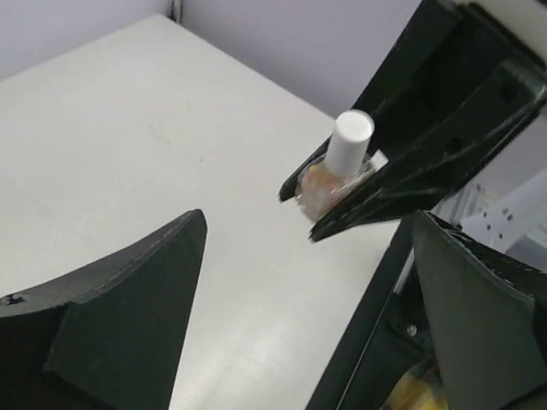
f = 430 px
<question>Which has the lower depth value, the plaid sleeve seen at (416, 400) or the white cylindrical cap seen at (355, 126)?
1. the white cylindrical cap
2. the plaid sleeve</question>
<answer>1</answer>
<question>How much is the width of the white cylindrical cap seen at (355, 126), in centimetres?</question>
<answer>1.6cm.</answer>
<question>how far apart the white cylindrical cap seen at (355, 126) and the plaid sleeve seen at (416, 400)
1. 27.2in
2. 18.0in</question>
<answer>2</answer>
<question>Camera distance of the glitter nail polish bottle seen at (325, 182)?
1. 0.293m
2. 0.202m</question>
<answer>2</answer>
